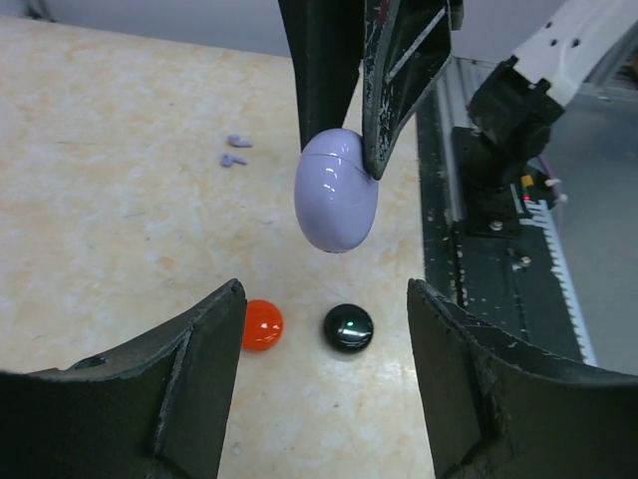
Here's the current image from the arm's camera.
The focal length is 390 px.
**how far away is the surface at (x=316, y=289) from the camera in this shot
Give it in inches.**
16.0 in.

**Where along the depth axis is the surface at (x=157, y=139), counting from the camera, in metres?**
0.512 m.

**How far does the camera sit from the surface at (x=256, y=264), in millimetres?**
415 mm.

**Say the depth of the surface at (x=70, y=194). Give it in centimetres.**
44.6 cm.

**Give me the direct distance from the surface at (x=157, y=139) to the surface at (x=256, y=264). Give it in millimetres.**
239 mm.

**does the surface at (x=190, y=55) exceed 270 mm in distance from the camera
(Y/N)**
Y.

